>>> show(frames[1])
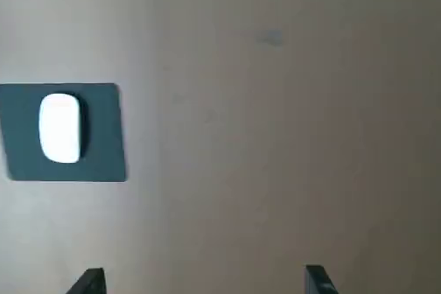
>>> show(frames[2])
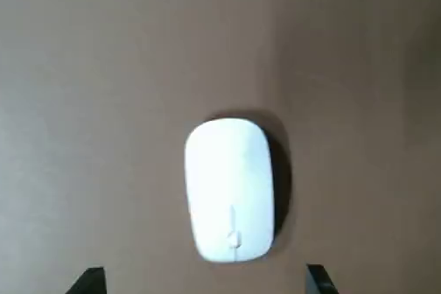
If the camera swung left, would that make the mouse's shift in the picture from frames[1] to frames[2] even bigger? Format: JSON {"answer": "yes"}
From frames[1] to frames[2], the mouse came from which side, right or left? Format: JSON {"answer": "left"}
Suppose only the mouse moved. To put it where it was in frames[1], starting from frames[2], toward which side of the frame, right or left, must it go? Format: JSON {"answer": "left"}
